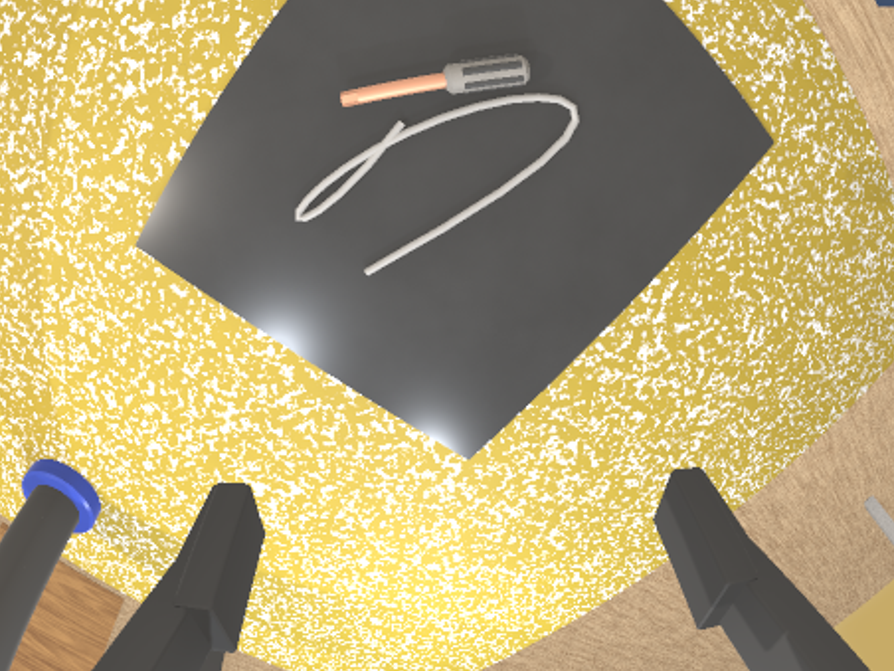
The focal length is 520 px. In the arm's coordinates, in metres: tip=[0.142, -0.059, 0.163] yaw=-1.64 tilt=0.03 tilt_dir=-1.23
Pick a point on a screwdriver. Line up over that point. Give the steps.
Screwdriver: at (453, 80)
Spot straight below the gripper: (421, 220)
Gap right in the image ≈ 0.019 m
Gap up in the image ≈ 0.091 m
Image right, in the arm's axes = (cos(yaw), sin(yaw)) = (cos(-1.64), sin(-1.64)) = (-0.069, -0.998)
Image up, in the arm's axes = (-sin(yaw), cos(yaw)) = (0.998, -0.069)
Move = gap right × image right + gap up × image up = 0.019 × (-0.069, -0.998) + 0.091 × (0.998, -0.069) = (0.090, -0.025) m
Target = tip + move = (0.142, -0.059) + (0.090, -0.025) = (0.232, -0.084) m
Length of the move = √(0.090² + (-0.025)²) = 0.093 m
Lined up before the move (within 0.02 m)? 0.093 ≥ 0.02, so no
